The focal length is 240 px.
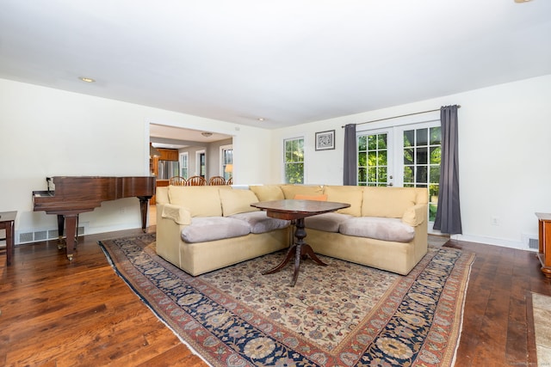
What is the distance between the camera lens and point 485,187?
3.64 metres

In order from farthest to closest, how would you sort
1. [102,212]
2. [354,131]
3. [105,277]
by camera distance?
[354,131] → [102,212] → [105,277]

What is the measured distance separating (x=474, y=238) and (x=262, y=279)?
347 cm

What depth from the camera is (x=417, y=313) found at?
1.77m

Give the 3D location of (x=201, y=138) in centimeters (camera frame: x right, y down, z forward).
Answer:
(-249, -151, 824)

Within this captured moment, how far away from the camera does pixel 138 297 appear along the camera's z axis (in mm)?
1975

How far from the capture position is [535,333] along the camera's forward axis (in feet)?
5.00

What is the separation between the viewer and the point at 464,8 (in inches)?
73.6

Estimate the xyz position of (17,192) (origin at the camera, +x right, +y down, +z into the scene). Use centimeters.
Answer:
(-373, 14, 352)

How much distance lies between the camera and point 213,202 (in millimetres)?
3115

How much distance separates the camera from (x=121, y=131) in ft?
14.3

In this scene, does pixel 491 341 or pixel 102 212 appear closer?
pixel 491 341

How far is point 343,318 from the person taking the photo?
66.7 inches

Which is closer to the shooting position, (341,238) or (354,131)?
(341,238)

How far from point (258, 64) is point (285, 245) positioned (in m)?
2.30

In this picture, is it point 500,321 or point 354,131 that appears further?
point 354,131

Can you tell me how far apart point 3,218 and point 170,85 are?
242 centimetres

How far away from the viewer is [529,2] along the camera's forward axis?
1.79 meters

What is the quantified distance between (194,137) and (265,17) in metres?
6.56

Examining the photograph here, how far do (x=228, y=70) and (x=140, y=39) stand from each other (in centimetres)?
99

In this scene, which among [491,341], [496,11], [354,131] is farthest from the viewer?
[354,131]

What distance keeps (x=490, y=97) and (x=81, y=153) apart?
6372 mm

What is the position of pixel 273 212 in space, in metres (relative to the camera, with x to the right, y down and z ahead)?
(-0.02, 0.28, 2.36)
